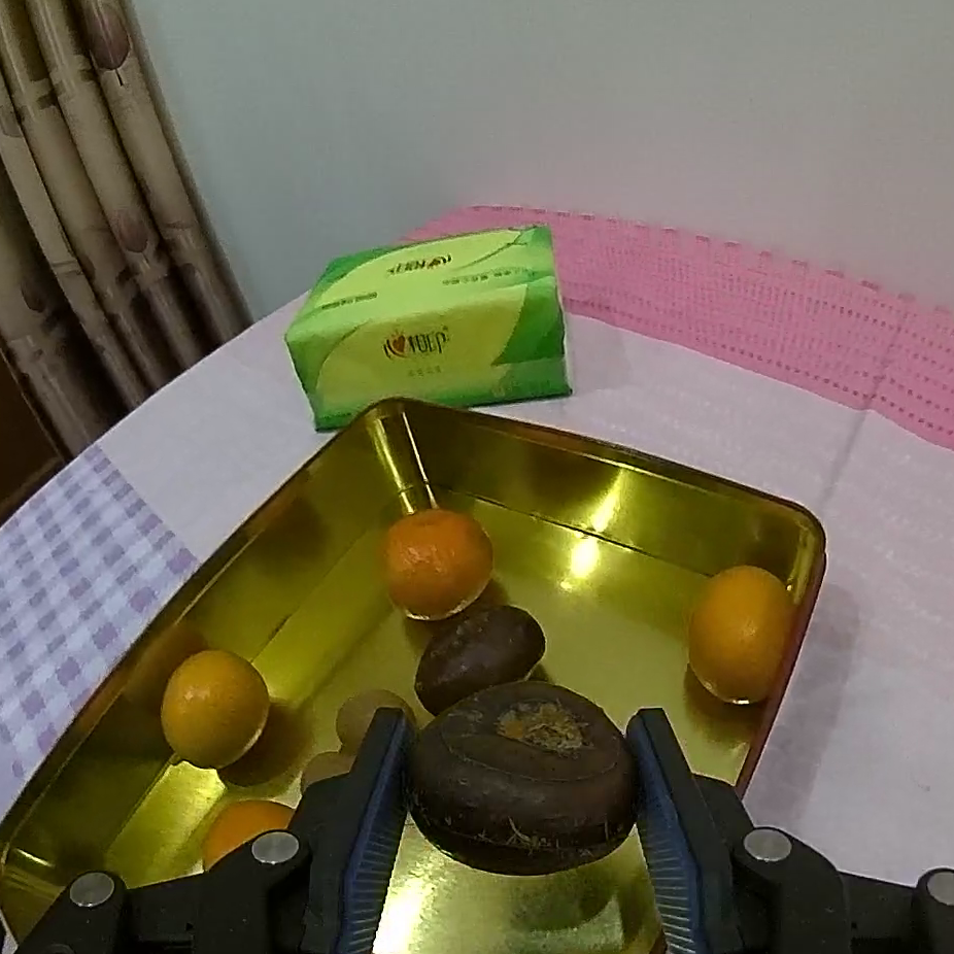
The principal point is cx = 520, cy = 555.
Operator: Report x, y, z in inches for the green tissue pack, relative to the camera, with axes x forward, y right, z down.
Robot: (10.5, -1.1, -4.3)
